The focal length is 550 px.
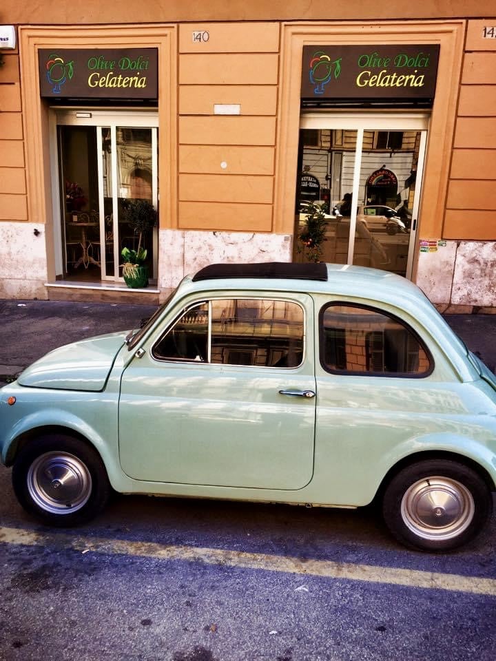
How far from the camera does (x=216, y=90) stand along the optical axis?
9.38 meters

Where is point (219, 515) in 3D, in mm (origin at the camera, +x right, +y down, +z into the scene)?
(-198, 1281, 3789)

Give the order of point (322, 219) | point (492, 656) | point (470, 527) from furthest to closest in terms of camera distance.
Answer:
point (322, 219)
point (470, 527)
point (492, 656)

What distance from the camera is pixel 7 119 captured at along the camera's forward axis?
399 inches

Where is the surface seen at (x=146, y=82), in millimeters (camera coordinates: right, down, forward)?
(-1789, -4361, 9633)

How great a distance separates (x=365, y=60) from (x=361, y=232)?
298cm

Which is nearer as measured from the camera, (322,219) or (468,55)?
(468,55)

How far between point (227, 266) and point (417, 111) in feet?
23.6

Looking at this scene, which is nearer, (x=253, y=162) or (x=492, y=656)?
(x=492, y=656)

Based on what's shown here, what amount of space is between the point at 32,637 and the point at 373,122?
939cm

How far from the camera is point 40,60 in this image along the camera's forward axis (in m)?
9.88

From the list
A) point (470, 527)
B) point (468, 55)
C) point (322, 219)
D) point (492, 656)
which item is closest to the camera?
point (492, 656)

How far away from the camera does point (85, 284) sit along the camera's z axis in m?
10.6

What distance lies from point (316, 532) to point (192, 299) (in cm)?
174

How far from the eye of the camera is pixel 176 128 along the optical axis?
380 inches

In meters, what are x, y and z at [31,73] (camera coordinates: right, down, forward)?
(-3.95, -4.69, 9.98)

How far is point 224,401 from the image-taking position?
10.9 feet

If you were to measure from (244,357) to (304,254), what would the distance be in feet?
24.6

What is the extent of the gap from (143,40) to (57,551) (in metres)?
8.89

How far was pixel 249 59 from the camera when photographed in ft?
30.2

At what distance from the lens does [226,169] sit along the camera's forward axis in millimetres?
9617

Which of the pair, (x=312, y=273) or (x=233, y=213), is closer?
(x=312, y=273)

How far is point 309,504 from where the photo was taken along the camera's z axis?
3389 millimetres
